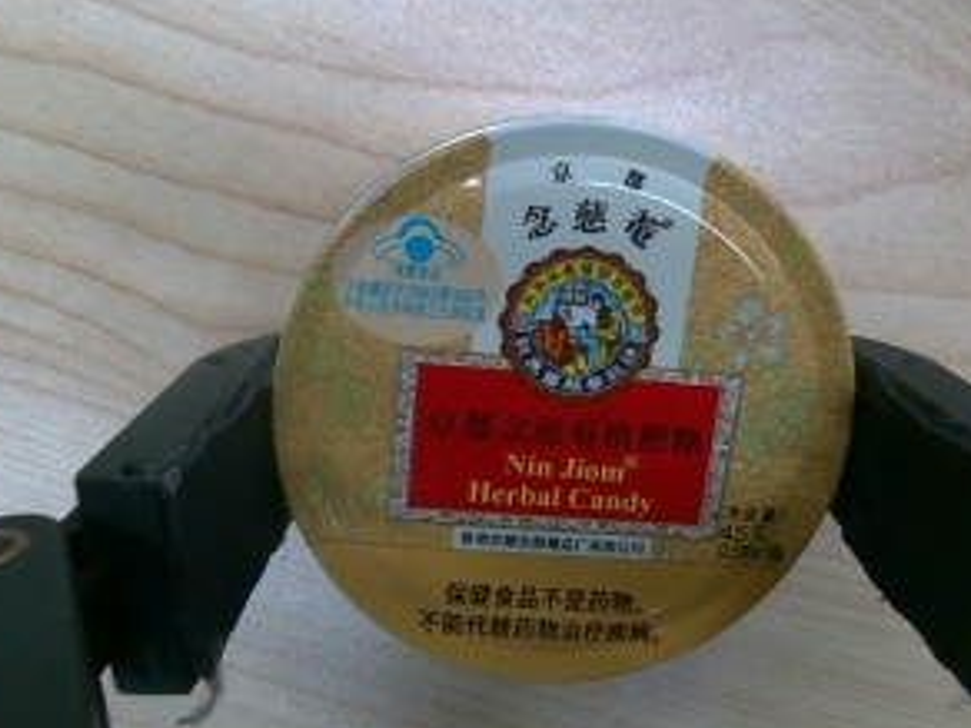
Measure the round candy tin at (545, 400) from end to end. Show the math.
True size ≈ 6.0 cm
Edges: (277, 400), (849, 400)
Size in the image = 849 - 277 = 572 px
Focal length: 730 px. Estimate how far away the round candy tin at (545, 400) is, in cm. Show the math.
Distance from the camera = focal length × true size / size in the image = 730 × 6.0 / 572 = 7.7 cm
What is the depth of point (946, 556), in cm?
7.0
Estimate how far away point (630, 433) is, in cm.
7.5
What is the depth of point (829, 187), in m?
0.105
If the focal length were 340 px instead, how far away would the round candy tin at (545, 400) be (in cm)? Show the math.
Distance from the camera = focal length × true size / size in the image = 340 × 6.0 / 572 = 3.6 cm
